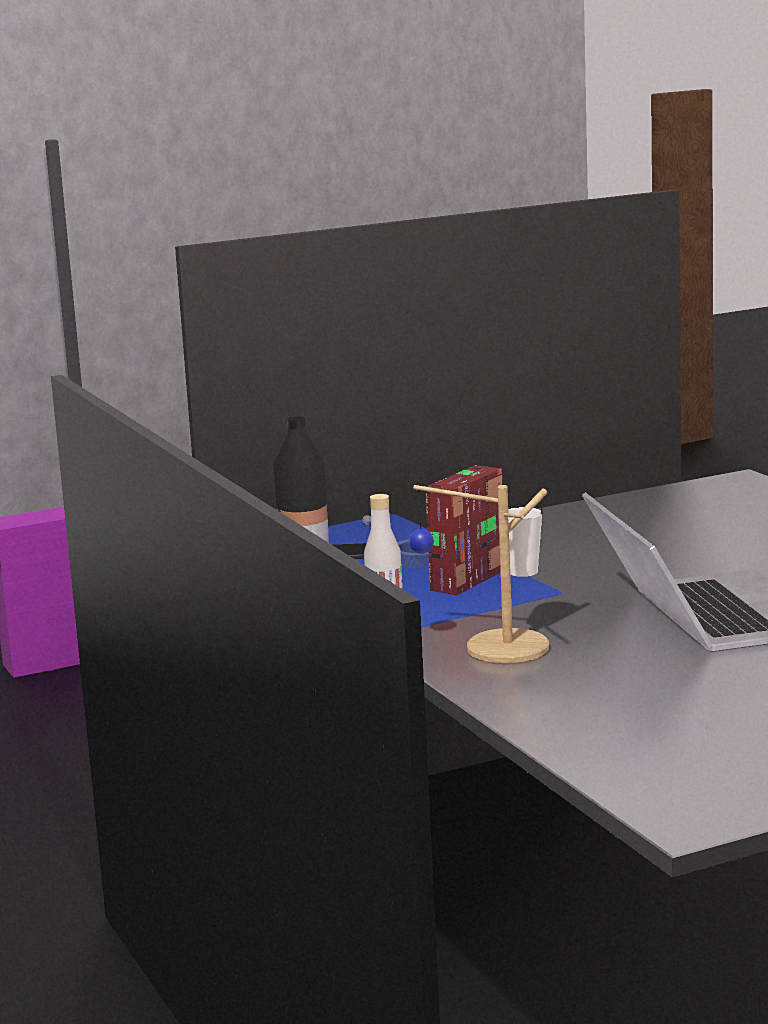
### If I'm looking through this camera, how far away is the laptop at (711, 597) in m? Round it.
3.2

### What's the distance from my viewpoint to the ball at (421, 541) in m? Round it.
3.0

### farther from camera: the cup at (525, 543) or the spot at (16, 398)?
spot at (16, 398)

